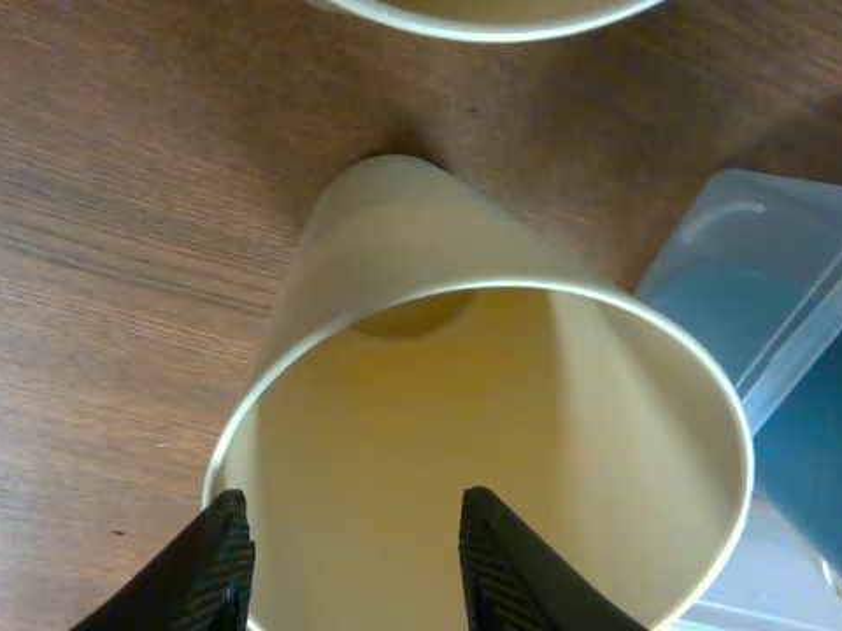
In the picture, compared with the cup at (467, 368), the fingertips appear lower.
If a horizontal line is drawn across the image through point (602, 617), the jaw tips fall above it.
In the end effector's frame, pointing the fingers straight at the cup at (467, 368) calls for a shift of 4 cm to the right and 4 cm down.
